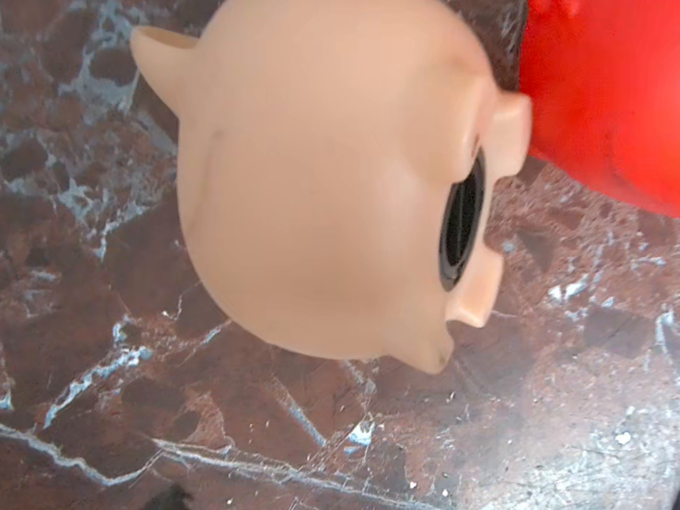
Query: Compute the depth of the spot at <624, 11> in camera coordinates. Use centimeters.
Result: About 11.9 cm
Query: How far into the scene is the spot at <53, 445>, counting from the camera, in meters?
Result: About 0.243 m
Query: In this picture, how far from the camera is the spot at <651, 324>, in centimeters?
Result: About 20.7 cm
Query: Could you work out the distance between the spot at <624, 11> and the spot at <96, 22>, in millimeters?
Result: About 213 mm
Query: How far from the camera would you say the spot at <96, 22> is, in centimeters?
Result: About 22.9 cm
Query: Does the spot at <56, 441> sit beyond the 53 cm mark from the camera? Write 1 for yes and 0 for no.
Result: 0
